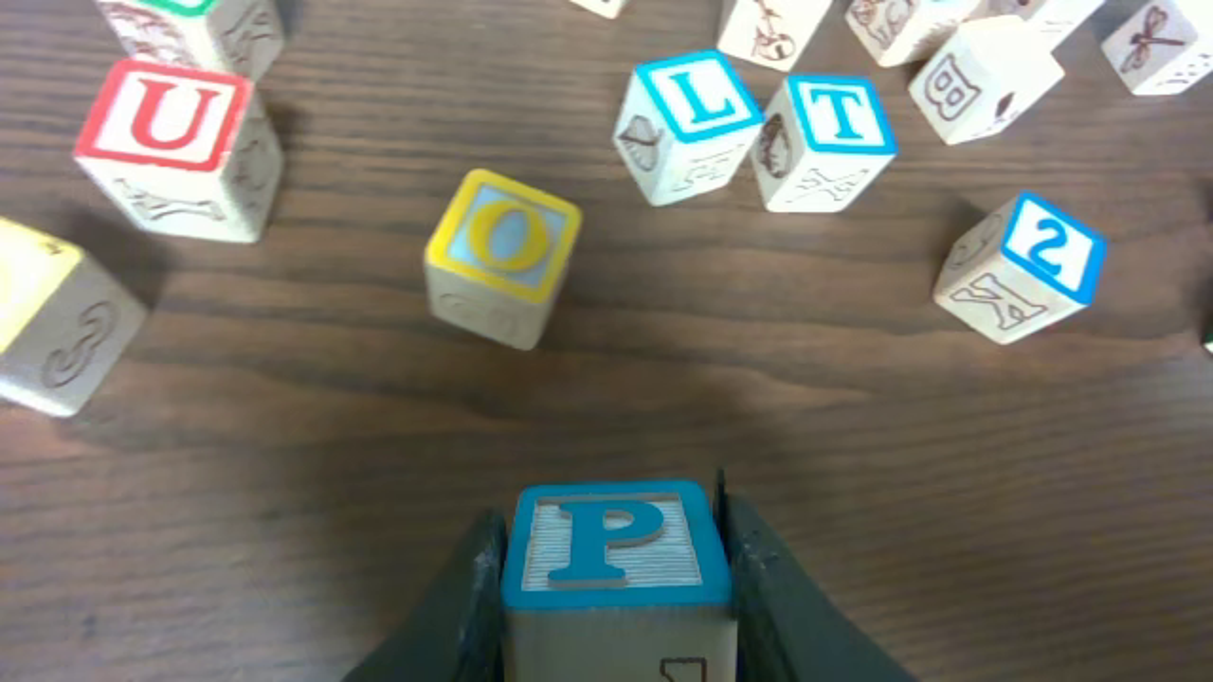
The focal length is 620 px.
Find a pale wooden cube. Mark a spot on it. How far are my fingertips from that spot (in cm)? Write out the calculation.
Where the fingertips would meet: at (598, 564), depth ~ 9.5 cm
Pale wooden cube: at (179, 152), depth ~ 13.8 cm
Ahead = object depth - fingertip depth = 13.8 - 9.5 = 4.3 cm
Right of the fingertips ~ -9.6 cm
Down from the fingertips ~ -7.7 cm
Total distance = sqrt(ahead**2 + right**2 + down**2) = sqrt(4.3**2 + (-9.6)**2 + (-7.7)**2) = 13.0 cm
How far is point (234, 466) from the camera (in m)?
0.144
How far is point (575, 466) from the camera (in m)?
0.158
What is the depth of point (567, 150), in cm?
19.8
